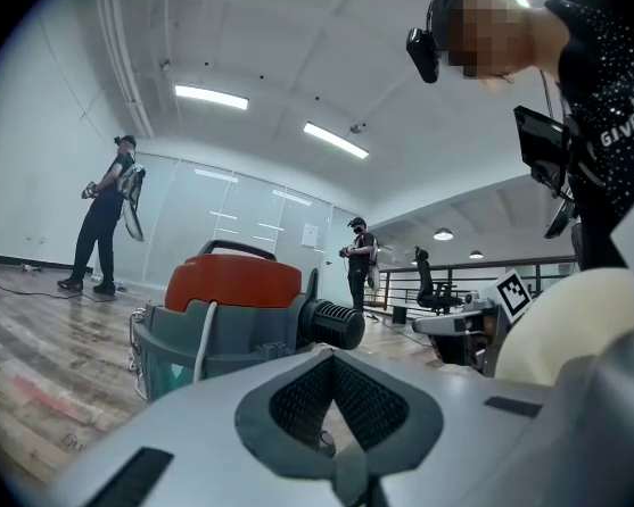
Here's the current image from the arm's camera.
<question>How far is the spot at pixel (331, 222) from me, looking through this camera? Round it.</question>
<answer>Approx. 395 cm</answer>
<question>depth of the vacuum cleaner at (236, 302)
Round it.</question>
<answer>Approx. 19 cm</answer>
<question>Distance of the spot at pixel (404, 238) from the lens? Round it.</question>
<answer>Approx. 480 cm</answer>
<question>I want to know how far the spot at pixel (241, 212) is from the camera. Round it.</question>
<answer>Approx. 314 cm</answer>
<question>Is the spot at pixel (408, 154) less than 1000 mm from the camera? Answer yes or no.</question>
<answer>No</answer>
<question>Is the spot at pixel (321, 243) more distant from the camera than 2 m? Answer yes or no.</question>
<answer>Yes</answer>
